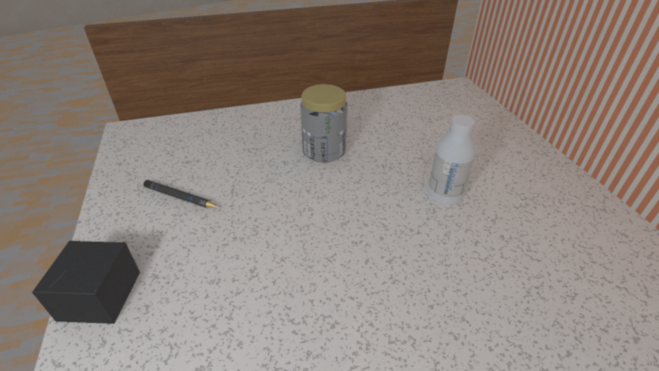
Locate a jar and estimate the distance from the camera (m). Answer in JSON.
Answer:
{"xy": [323, 123], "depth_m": 0.634}

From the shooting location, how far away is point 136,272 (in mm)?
499

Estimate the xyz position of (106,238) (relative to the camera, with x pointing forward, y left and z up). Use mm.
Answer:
(554, 312, -75)

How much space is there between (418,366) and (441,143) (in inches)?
11.78

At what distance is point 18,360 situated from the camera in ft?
3.558

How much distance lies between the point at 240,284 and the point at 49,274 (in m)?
0.207

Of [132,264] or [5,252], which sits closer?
[132,264]

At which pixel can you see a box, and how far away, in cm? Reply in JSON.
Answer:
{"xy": [88, 282], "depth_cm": 42.7}

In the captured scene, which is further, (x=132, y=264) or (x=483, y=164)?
(x=483, y=164)

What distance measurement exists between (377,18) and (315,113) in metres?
0.446

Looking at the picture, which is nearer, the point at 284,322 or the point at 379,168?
the point at 284,322

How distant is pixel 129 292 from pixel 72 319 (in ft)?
0.204

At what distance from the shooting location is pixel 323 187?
0.640 meters

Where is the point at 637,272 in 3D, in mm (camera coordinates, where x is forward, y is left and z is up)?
(511, -397, -113)

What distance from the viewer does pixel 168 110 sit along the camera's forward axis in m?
0.946

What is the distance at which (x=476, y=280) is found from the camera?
501mm

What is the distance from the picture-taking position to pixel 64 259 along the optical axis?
17.75 inches

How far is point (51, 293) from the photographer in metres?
0.418

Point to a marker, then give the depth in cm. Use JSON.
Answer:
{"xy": [179, 194], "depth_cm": 60.8}

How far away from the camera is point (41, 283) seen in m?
0.426
